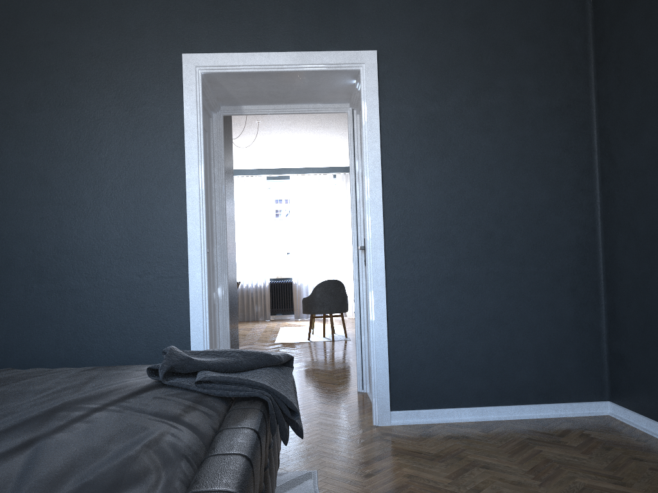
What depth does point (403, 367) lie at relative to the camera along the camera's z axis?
3462 millimetres

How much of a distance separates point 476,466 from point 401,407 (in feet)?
2.67

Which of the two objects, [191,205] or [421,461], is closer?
[421,461]

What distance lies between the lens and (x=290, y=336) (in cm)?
810

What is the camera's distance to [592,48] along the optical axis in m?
3.56

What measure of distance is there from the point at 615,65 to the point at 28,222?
3.57 m

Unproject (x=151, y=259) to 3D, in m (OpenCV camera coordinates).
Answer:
(-1.06, 0.02, 3.41)

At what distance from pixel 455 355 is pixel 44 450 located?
8.83 feet

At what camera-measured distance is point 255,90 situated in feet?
13.1

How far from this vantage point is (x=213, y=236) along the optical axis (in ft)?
14.0

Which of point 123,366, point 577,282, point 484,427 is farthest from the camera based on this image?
point 577,282

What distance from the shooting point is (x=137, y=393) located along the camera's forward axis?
1.64 m

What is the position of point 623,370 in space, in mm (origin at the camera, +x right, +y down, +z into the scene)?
(1728, 672, 3342)

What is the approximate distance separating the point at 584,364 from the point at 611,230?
2.75ft

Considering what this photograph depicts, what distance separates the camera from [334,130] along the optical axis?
27.8 ft

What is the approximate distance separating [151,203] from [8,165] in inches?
34.3

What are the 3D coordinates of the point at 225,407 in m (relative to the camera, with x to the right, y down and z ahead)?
(-0.32, 0.46, 1.73)

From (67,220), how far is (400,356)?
2.15 m

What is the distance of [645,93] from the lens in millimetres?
3042

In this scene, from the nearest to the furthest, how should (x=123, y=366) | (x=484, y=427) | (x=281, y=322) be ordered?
(x=123, y=366) → (x=484, y=427) → (x=281, y=322)

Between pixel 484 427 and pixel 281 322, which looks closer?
pixel 484 427

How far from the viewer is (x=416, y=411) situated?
136 inches

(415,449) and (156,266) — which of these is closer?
(415,449)
